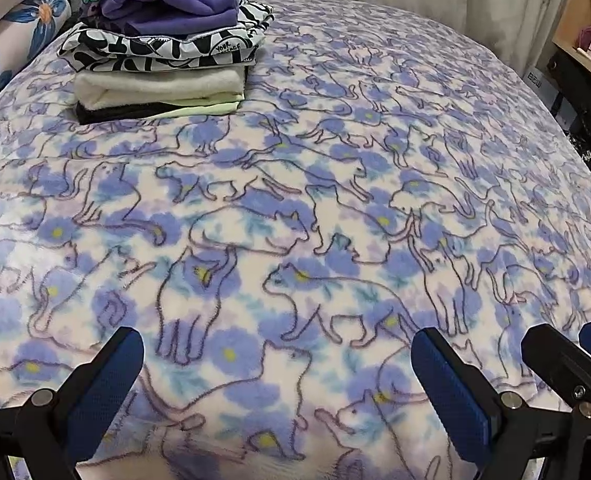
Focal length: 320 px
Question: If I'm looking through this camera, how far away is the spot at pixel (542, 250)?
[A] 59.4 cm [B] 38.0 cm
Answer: B

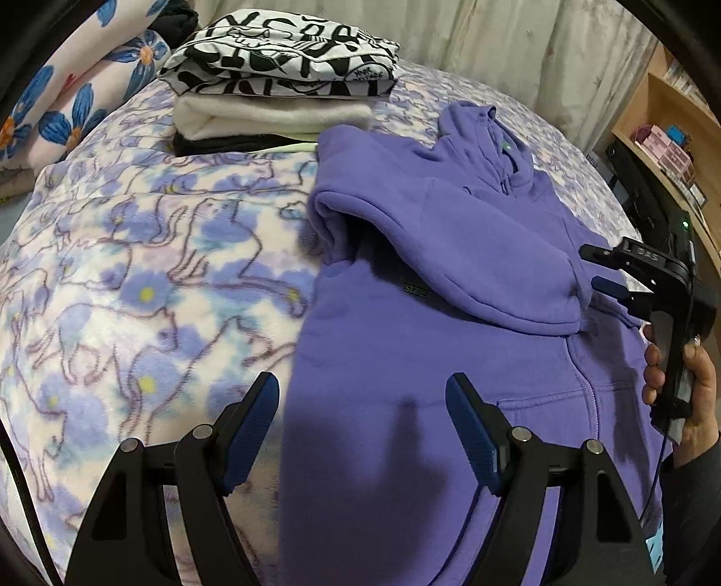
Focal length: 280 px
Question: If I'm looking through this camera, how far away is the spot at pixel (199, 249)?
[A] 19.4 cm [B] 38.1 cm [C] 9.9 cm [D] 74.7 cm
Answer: A

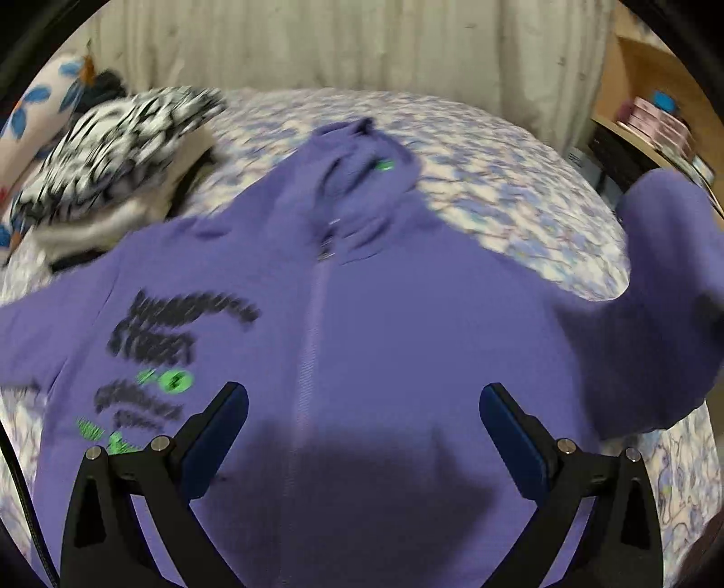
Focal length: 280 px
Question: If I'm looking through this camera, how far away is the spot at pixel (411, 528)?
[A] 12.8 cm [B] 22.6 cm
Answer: A

